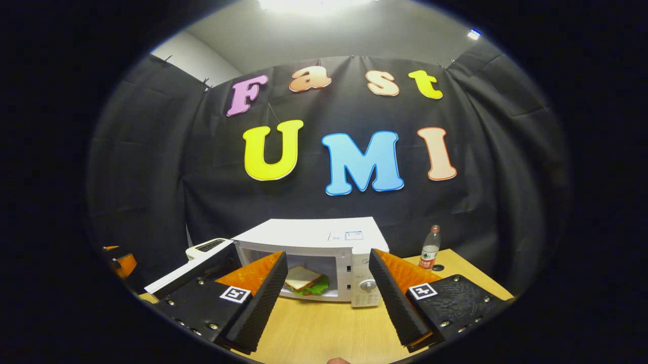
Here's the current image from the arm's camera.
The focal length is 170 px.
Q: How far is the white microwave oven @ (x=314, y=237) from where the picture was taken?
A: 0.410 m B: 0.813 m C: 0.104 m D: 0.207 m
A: A
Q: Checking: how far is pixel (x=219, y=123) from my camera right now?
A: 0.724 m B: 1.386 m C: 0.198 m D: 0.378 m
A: A
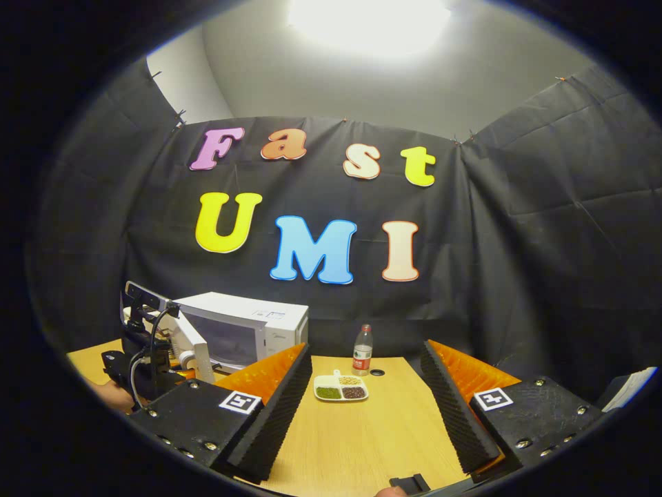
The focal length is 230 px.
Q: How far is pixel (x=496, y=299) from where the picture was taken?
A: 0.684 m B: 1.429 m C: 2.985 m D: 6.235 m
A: A
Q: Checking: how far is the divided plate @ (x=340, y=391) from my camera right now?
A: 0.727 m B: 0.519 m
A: B
